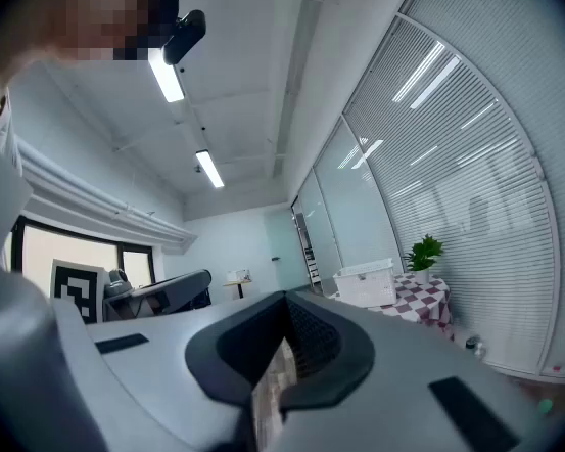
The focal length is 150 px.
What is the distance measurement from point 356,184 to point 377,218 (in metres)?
0.457

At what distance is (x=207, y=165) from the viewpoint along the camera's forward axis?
2503 millimetres

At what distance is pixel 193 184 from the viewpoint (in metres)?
3.927

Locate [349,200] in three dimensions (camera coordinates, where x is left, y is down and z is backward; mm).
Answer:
(-816, -301, -1755)

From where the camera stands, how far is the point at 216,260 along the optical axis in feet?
13.248

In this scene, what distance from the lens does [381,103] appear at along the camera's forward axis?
36.47 inches

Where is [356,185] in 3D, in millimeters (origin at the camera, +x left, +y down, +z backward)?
(-820, -448, -1580)

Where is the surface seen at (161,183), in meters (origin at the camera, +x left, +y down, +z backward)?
(3.029, -1.027, -3.250)

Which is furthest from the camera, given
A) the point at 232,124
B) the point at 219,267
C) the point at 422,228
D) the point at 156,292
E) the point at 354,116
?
the point at 219,267

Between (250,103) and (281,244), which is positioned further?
(281,244)

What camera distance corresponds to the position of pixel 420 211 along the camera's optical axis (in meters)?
0.905

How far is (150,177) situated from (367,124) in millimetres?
4126

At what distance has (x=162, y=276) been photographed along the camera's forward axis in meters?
2.875

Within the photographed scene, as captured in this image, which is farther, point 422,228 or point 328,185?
point 328,185

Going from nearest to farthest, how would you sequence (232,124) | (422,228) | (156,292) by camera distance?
(156,292)
(422,228)
(232,124)

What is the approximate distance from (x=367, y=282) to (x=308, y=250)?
12.089 ft

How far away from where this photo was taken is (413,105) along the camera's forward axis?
2.247 feet

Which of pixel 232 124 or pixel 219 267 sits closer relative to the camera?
pixel 232 124

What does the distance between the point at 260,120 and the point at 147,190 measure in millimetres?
2813

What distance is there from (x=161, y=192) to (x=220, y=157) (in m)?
1.700

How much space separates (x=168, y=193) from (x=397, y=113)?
4.714 metres

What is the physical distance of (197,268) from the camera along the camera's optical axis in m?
3.919

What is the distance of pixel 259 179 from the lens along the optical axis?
472.7cm
